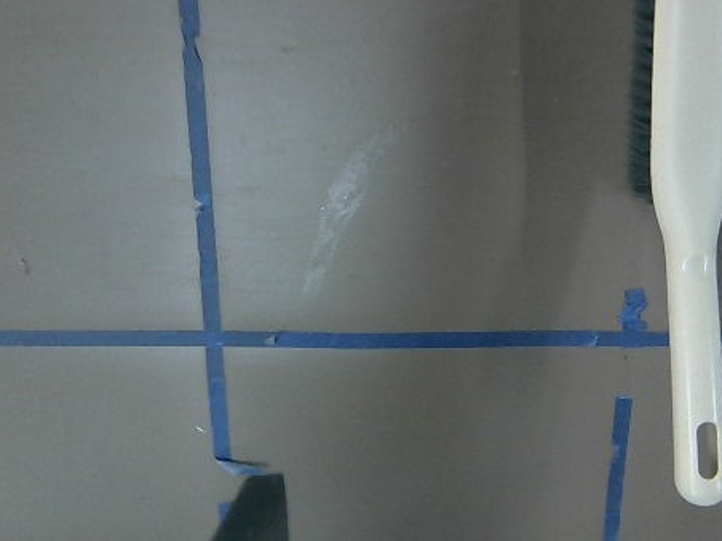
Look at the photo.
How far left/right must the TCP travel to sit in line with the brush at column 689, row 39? Right by 3.6 inches.
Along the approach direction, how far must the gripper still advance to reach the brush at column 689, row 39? 7.2 inches.
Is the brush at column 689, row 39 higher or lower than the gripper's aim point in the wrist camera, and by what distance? Up by 4.7 inches.
